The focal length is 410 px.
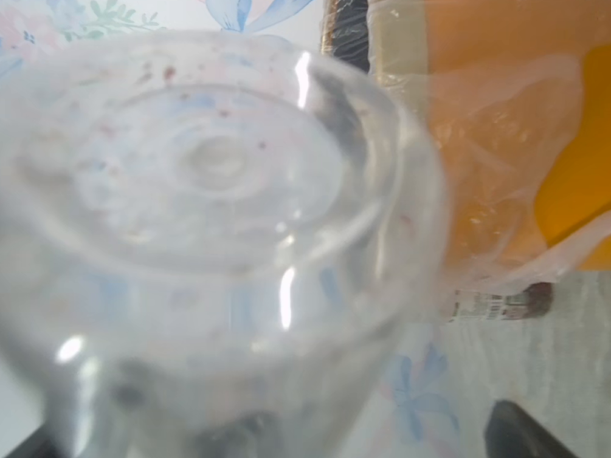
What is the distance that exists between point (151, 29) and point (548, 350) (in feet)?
2.184

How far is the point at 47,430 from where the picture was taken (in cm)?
8.6

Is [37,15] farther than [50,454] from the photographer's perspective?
Yes

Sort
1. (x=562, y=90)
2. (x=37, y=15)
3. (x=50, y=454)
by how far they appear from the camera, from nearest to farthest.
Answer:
(x=50, y=454) < (x=562, y=90) < (x=37, y=15)

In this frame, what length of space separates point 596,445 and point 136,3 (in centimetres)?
73.7

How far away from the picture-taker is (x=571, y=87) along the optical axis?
20.0 cm

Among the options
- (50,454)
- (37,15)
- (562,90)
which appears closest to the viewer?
(50,454)

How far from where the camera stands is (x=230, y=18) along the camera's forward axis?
0.558 m

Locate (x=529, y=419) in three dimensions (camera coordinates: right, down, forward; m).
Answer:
(0.045, 0.036, 0.087)

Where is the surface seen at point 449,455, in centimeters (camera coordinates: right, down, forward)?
(25.2, 36.9, 76.2)

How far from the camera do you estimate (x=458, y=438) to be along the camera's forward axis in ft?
2.525

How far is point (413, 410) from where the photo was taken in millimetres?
789

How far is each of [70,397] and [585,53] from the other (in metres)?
0.424

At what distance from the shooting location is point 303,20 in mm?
564

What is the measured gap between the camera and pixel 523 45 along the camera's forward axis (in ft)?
0.650

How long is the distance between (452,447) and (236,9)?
0.768m

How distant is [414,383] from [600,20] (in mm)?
710

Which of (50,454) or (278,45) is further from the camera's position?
(278,45)

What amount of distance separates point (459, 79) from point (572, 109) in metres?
0.058

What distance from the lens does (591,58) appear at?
0.655ft

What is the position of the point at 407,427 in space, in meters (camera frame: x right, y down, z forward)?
(0.183, 0.334, 0.780)

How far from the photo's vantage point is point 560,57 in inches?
7.80

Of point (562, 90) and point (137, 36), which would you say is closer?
point (562, 90)
